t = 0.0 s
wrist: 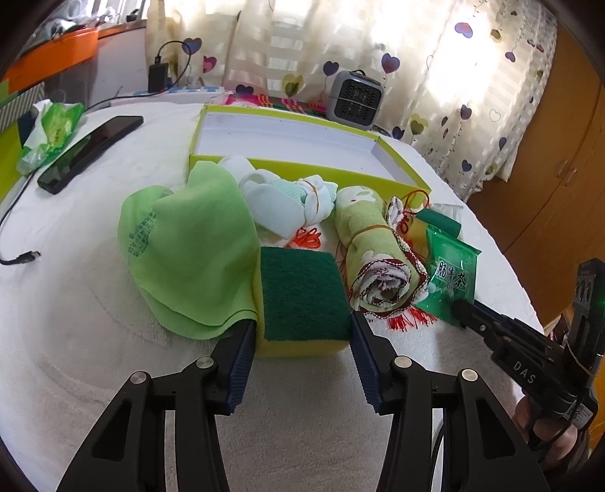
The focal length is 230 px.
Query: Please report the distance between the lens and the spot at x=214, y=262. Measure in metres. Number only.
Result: 0.115
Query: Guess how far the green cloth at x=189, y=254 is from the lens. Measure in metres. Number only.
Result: 0.109
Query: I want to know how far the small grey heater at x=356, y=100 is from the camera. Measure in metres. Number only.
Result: 0.416
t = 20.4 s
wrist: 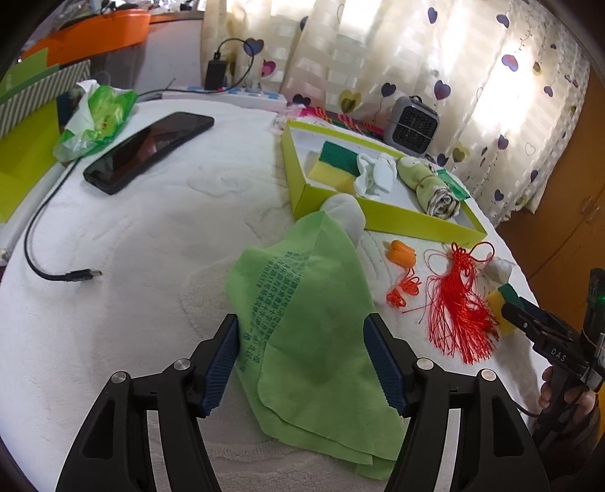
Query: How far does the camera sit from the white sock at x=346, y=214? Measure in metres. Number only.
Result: 0.153
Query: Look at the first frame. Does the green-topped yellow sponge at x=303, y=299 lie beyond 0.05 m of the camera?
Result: yes
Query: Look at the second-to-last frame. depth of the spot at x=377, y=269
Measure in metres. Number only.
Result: 0.126
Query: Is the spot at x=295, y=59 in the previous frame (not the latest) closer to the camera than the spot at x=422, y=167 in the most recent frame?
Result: no
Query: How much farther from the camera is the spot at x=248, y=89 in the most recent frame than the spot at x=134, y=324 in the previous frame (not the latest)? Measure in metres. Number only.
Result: 0.277
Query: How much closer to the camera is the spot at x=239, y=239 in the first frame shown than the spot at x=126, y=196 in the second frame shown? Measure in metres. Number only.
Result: 0.035
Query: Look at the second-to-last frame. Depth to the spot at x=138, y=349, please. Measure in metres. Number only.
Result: 0.097
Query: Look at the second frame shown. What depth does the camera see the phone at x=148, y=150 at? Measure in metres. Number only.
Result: 0.183
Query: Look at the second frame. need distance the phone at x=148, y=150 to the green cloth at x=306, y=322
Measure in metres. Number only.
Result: 0.226
